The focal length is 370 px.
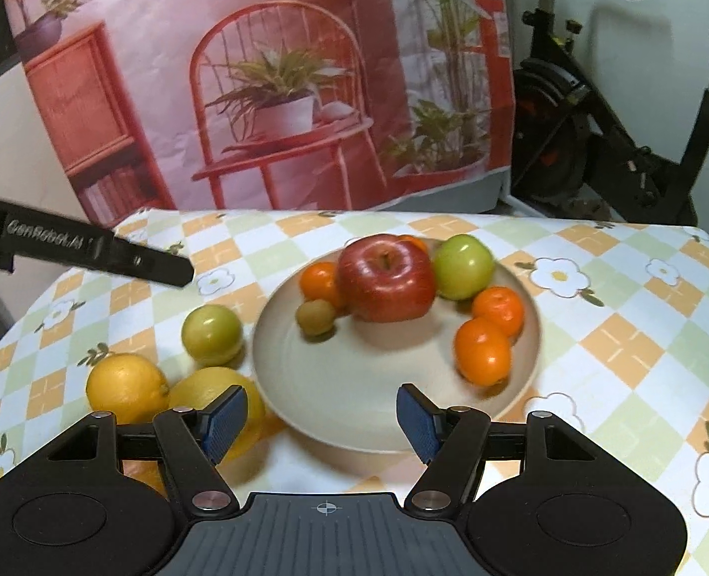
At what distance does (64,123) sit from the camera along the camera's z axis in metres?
0.568

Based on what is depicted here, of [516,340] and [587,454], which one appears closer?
[587,454]

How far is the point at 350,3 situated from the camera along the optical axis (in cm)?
69.8

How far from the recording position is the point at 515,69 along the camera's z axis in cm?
100.9

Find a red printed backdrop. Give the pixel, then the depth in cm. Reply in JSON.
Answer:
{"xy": [290, 80], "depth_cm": 75.7}

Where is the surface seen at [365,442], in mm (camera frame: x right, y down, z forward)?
(7, 84, 192)

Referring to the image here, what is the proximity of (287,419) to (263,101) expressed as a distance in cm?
77.4

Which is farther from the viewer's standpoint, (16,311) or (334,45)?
(16,311)

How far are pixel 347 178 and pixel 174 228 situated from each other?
56.0cm

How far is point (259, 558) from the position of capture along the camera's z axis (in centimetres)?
4.0

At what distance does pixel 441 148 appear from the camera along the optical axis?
3.358ft

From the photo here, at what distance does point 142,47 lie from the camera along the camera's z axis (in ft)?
1.868

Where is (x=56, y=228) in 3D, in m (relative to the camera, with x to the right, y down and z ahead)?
(-0.117, -0.025, 0.112)

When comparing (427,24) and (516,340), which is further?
(427,24)

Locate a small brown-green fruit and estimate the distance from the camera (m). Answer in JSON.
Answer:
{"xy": [317, 317], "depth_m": 0.266}

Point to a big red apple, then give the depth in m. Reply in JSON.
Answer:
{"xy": [387, 280], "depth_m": 0.236}

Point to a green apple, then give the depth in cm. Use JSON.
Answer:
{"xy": [464, 267], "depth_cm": 25.7}

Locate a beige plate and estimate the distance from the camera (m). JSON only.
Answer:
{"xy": [364, 394], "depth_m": 0.230}

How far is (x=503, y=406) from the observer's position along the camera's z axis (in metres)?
0.185

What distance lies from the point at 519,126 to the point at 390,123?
528 mm

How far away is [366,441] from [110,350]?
0.878 feet

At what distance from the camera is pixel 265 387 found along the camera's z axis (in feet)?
0.723
